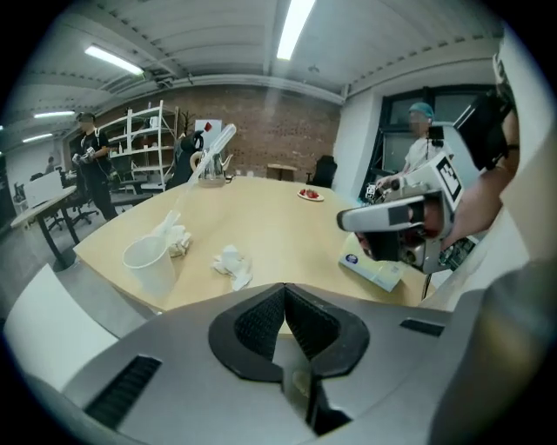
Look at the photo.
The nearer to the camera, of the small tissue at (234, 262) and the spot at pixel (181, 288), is the spot at pixel (181, 288).
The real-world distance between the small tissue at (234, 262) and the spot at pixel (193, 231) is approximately 16.3 cm.
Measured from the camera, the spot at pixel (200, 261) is 22.6 cm away.
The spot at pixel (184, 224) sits 31.8 cm from the camera.
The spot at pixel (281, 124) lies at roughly 259.7 cm from the camera.
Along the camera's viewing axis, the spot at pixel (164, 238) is 21.2 cm out.
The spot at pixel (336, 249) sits 32.5 cm from the camera.
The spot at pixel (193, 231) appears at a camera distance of 30.1 cm.
